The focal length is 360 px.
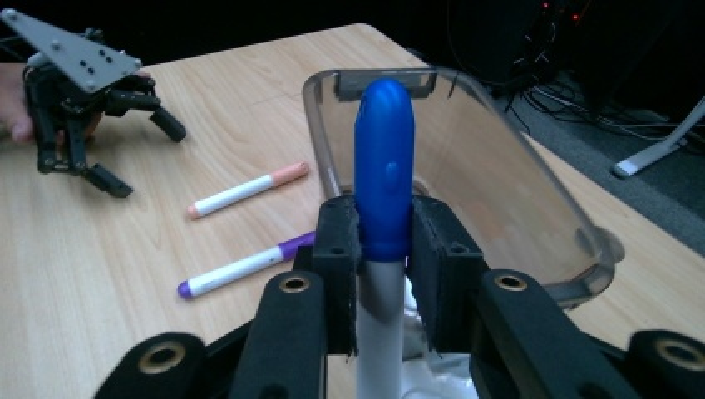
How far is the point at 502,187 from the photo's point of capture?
0.308 metres

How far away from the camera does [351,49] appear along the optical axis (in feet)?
2.016

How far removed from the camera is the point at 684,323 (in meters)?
0.335

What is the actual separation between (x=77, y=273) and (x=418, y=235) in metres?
0.334

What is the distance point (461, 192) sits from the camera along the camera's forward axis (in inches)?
14.54

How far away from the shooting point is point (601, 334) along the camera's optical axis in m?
0.318

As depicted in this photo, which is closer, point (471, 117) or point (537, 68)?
point (471, 117)

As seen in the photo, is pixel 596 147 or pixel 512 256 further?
pixel 596 147

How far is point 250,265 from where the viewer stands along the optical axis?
1.034 feet

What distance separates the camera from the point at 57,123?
0.326 meters

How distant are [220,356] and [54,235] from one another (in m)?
0.363

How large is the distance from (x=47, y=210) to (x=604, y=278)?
1.503 ft

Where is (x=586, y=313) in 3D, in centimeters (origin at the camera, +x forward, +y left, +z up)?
(33.1, -21.6, -10.5)

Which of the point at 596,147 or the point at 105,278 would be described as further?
the point at 596,147

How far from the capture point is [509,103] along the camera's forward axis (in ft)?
5.628

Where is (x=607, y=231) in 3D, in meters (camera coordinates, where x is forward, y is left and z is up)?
(0.401, -0.286, -0.036)

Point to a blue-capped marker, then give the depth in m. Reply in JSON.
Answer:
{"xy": [383, 177], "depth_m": 0.096}

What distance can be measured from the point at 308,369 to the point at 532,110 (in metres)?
1.928
